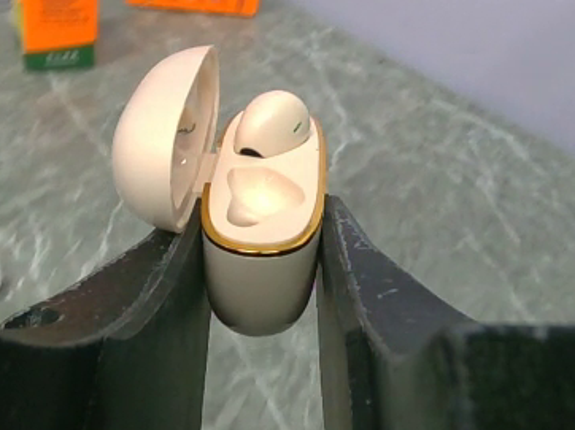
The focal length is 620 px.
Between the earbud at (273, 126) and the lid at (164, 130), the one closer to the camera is the lid.
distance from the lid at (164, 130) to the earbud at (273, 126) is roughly 3 cm
